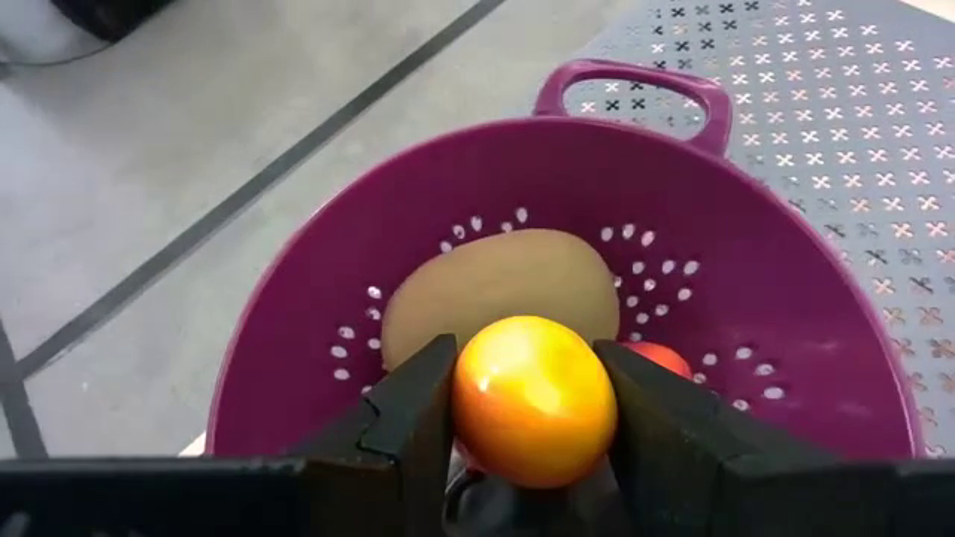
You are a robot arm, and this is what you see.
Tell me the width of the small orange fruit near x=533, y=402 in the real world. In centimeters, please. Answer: 2.7
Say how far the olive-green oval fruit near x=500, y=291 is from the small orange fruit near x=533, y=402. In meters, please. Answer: 0.058
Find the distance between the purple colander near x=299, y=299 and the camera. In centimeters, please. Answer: 13.5
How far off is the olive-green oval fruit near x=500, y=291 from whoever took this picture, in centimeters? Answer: 12.9
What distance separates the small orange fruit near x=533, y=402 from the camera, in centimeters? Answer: 7.3
